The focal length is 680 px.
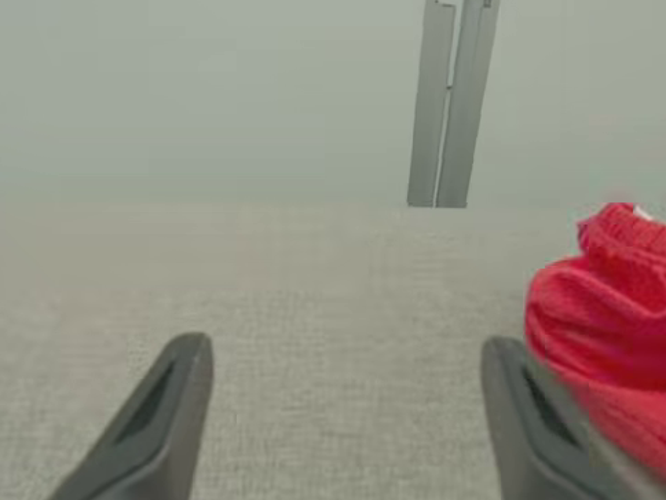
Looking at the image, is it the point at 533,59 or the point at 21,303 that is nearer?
the point at 21,303

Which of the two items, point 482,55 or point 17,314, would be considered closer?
point 17,314

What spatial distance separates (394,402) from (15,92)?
649mm

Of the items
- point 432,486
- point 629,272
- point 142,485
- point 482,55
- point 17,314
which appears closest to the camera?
point 142,485

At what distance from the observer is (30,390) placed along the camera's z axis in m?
0.29

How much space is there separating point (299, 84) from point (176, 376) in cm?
69.4

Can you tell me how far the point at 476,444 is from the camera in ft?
0.86

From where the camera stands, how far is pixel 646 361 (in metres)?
0.26

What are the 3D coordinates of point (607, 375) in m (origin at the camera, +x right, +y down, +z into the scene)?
(0.111, 0.051, 0.268)

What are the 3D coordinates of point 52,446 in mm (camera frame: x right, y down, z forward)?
(-111, 78, 257)

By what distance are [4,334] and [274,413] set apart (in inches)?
5.93

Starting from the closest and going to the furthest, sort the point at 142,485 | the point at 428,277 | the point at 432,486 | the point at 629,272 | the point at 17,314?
the point at 142,485
the point at 432,486
the point at 629,272
the point at 17,314
the point at 428,277

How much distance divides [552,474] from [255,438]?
0.657 feet

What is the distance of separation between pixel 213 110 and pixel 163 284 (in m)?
0.44

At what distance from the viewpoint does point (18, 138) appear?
2.554ft

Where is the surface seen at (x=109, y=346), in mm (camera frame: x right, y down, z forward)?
(-107, 46, 318)

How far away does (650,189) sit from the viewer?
819mm

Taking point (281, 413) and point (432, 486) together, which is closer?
point (432, 486)

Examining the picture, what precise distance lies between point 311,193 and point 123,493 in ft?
2.44

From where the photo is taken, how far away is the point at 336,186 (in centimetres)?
81.0

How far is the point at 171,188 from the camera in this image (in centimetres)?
81.0

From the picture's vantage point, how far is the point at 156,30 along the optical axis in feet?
2.39

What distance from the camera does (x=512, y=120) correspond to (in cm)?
78.3
